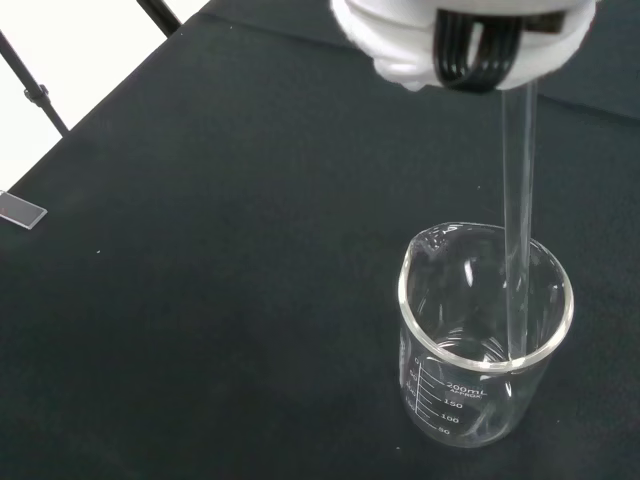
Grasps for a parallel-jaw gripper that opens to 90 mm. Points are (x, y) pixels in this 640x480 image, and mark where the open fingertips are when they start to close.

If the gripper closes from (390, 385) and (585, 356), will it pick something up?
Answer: Yes

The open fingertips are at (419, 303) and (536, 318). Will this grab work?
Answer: No

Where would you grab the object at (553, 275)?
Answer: [[391, 271], [580, 347]]

